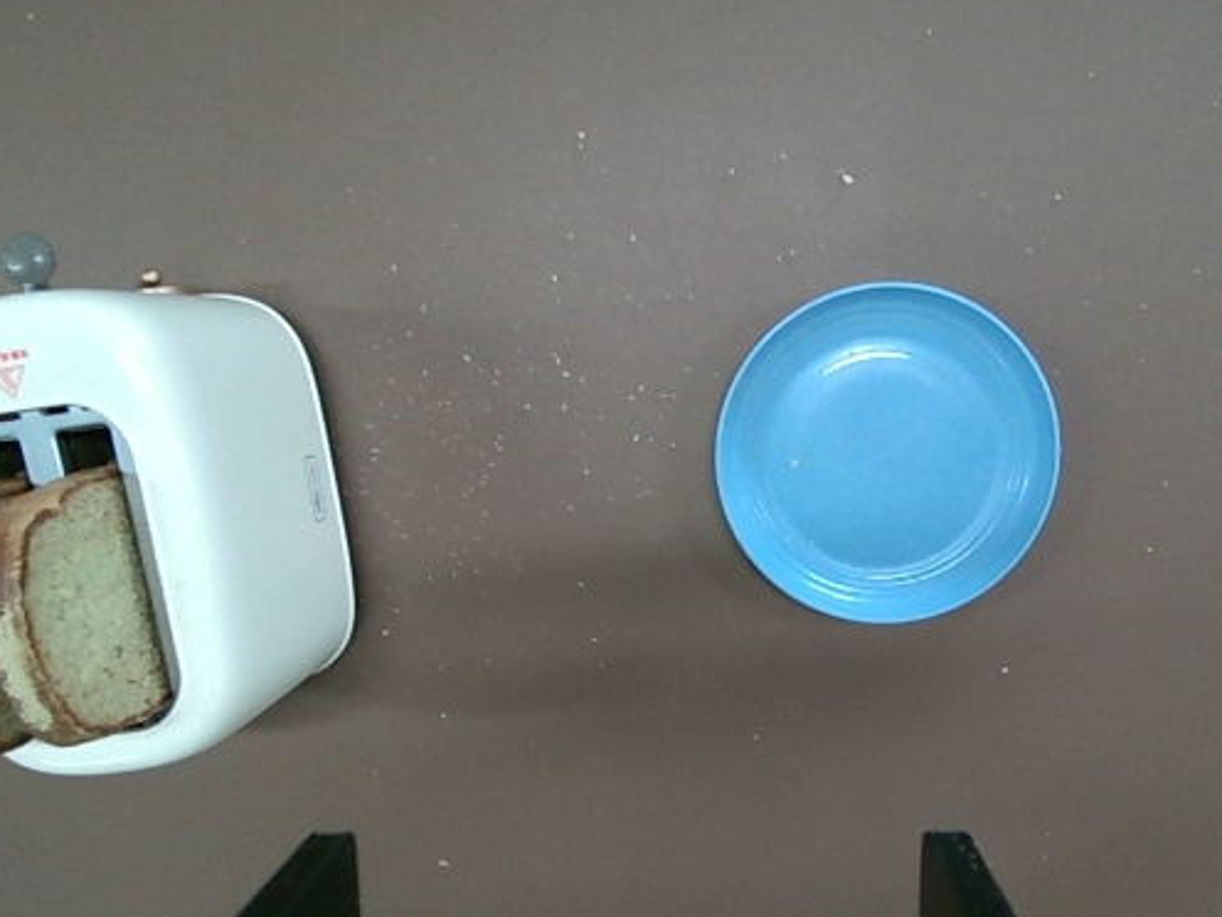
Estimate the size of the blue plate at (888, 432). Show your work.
True size ≈ 19.6 cm
Opposite edges: (718, 453), (1058, 453)
Size in pixels = 1058 - 718 = 340 px
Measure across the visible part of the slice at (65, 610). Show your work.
True size ≈ 10.2 cm
Opposite edges: (37, 489), (95, 737)
Size in pixels = sqrt((95 - 37)^2 + (737 - 489)^2) = 255 px
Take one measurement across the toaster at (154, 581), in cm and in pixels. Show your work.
True size ≈ 21.4 cm
Opposite edges: (67, 290), (205, 748)
Size in pixels = sqrt((205 - 67)^2 + (748 - 290)^2) = 478 px
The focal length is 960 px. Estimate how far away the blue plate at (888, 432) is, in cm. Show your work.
Depth = focal length * true size / size in pixels = 960 * 19.6 / 340 = 55.3 cm
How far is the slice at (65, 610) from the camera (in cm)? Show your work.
Depth = focal length * true size / size in pixels = 960 * 10.2 / 255 = 38.4 cm
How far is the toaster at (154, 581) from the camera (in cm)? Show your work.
Depth = focal length * true size / size in pixels = 960 * 21.4 / 478 = 43.0 cm
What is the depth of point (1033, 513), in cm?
55.5
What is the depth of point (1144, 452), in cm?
57.2
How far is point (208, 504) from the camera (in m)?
0.431
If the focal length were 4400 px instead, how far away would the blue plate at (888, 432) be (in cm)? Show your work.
Depth = focal length * true size / size in pixels = 4400 * 19.6 / 340 = 253.6 cm
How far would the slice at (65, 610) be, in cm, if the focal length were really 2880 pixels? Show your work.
Depth = focal length * true size / size in pixels = 2880 * 10.2 / 255 = 115.2 cm
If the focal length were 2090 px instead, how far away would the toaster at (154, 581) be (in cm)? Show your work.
Depth = focal length * true size / size in pixels = 2090 * 21.4 / 478 = 93.6 cm
